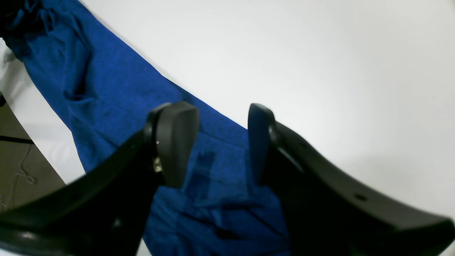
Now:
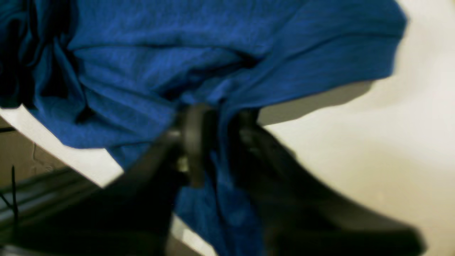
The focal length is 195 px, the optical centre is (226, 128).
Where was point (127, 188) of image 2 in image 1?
on the gripper
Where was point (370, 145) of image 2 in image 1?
out of view
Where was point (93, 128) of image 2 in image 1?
hidden
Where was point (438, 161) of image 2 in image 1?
out of view
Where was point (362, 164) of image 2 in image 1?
out of view
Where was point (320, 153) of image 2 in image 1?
out of view
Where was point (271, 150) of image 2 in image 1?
on the gripper
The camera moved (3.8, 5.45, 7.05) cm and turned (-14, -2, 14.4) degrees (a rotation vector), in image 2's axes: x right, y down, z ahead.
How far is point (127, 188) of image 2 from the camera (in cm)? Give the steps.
Match in image 1: it moves with the camera, so can't triangulate
Depth by eye ~ 6.0 cm
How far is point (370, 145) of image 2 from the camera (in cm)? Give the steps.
Match in image 1: out of view, so can't triangulate
Depth by eye ~ 12.0 cm
